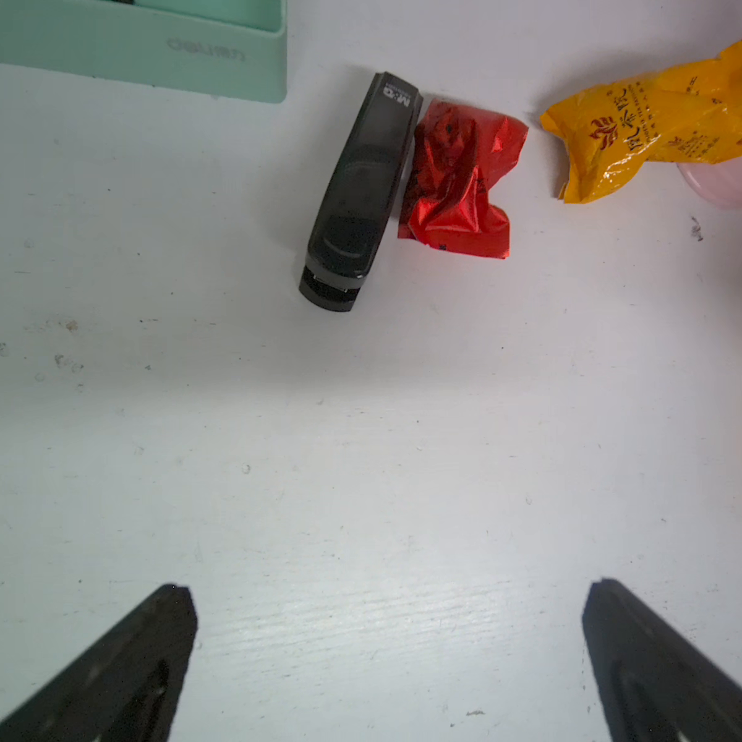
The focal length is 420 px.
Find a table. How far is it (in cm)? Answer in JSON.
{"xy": [384, 418], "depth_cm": 21.8}
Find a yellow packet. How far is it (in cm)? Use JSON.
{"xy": [653, 123], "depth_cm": 21.6}
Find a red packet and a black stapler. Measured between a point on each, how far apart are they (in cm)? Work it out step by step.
Red packet: at (460, 179), depth ≈ 19.6 cm
Black stapler: at (362, 191), depth ≈ 18.0 cm
Offset in the image plane ≈ 4.7 cm
Depth offset = 19.6 − 18.0 = 1.6 cm
Total distance = √(offset in the image plane² + depth offset²) = √(4.7² + 1.6²) = 5.0 cm
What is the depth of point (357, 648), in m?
0.208
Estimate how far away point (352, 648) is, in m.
0.208
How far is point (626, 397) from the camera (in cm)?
25.5
